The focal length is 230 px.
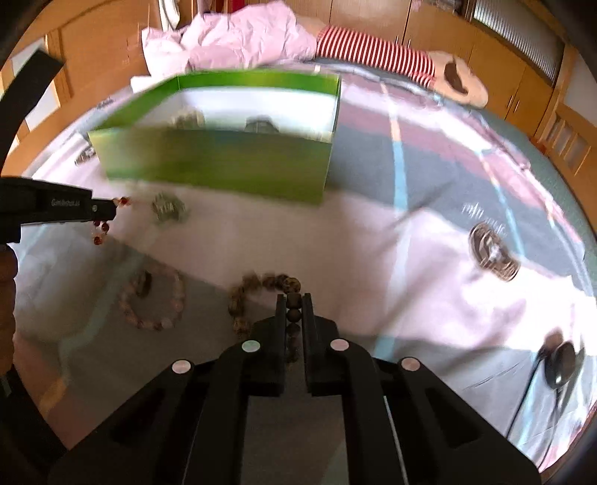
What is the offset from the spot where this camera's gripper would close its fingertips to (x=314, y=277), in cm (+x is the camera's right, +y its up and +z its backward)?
(1.3, 1.2, -3.6)

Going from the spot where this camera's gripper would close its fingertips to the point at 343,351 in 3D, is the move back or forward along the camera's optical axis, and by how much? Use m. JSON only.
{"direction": "back", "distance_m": 0.059}

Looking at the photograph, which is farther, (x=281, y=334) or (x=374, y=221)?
(x=374, y=221)

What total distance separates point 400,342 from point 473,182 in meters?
0.28

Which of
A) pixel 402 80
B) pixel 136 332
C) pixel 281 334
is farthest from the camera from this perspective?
pixel 402 80

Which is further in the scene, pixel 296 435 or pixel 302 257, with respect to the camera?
pixel 302 257

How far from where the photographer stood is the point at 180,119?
241 mm

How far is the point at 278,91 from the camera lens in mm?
291

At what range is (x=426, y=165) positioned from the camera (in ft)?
0.88

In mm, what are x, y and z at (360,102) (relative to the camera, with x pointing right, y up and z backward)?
(130, 279, -383)

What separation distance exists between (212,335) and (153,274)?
70 millimetres

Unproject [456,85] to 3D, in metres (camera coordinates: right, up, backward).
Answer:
(0.641, 0.627, -0.577)

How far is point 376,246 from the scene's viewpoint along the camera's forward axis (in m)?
0.18

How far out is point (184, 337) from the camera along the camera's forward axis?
132 mm

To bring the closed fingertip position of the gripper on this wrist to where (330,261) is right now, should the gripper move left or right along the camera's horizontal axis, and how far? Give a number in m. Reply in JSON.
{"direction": "right", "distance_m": 0.026}

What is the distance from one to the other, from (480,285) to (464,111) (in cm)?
64.9

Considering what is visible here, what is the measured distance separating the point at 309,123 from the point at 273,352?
31.1cm

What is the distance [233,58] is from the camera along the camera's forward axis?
1.508ft

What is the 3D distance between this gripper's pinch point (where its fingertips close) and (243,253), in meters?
0.07

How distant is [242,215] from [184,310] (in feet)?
0.30

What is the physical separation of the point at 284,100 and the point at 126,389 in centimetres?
38.8

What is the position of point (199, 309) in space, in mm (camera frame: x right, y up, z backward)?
(-65, -45, -144)

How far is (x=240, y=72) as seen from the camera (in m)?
0.27

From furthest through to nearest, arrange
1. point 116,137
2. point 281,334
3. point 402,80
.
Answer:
point 402,80
point 116,137
point 281,334

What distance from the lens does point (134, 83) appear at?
0.38 m

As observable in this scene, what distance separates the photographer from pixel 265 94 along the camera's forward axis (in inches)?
11.70

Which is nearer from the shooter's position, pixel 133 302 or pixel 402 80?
pixel 133 302
